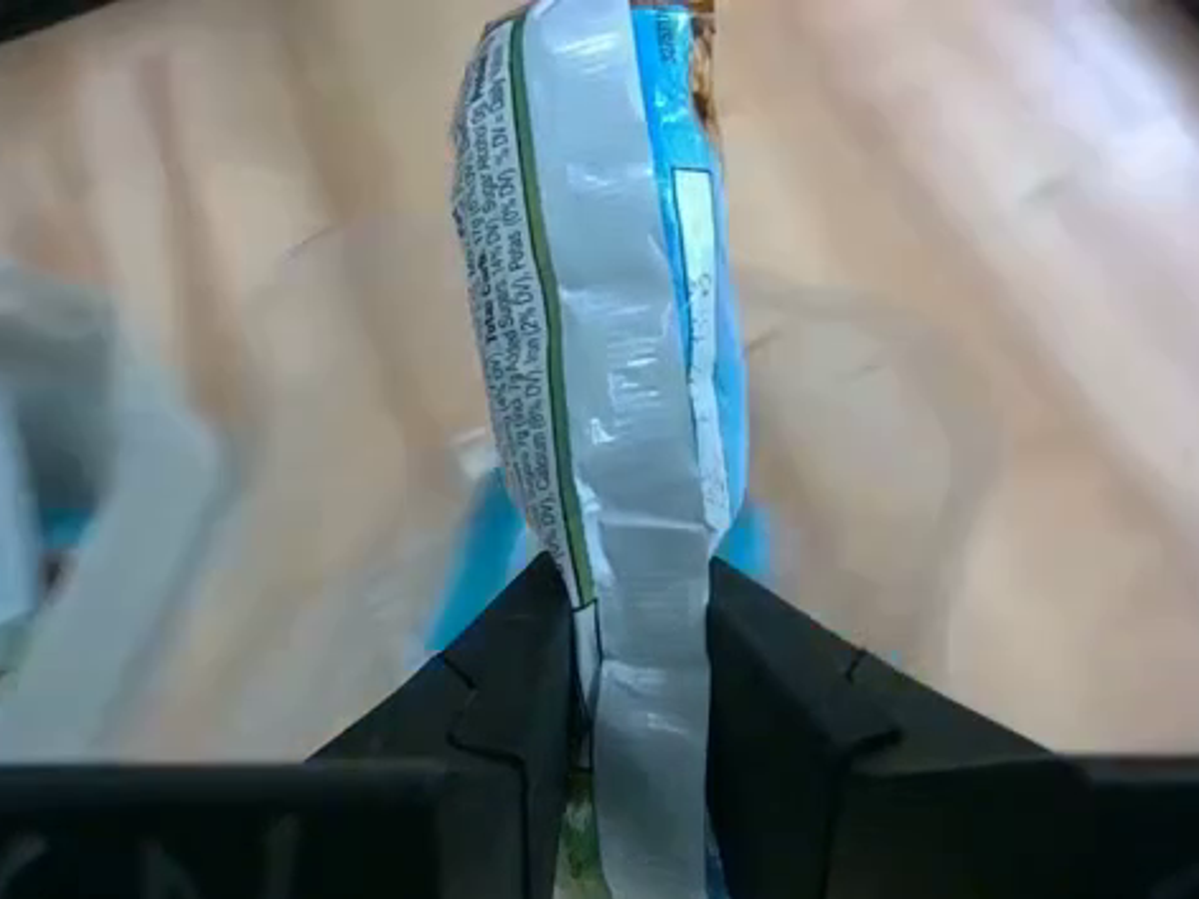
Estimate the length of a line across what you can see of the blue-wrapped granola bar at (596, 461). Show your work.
Real span ≈ 2.8 cm
Opposite edges: (507, 476), (745, 437)
Apparent span = sqrt((745 - 507)^2 + (476 - 437)^2) = 241 px
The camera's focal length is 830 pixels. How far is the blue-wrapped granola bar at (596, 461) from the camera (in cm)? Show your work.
Depth = focal length * real span / apparent span = 830 * 2.8 / 241 = 9.6 cm
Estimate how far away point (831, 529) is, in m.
0.28
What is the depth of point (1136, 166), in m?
0.32
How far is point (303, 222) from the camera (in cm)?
34.8
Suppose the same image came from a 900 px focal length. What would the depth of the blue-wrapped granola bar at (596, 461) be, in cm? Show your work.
Depth = focal length * real span / apparent span = 900 * 2.8 / 241 = 10.5 cm
